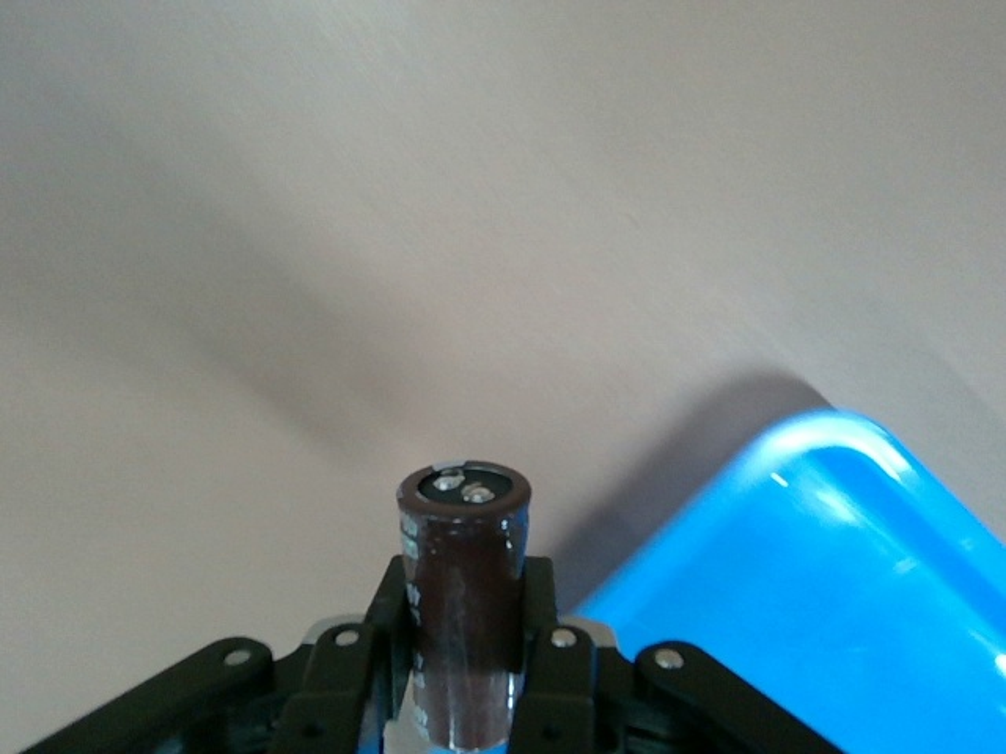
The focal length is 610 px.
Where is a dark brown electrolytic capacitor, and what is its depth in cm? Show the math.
Pixel: (462, 509)
Opposite edges: (411, 606), (519, 606)
Size in the image = 519 − 411 = 108 px
Physical size ≈ 2.3 cm
Distance = focal length × physical size / size in the image = 610 × 2.3 / 108 = 13.0 cm
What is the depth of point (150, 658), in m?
0.277
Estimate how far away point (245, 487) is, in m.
0.257
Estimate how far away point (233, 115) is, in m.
0.219
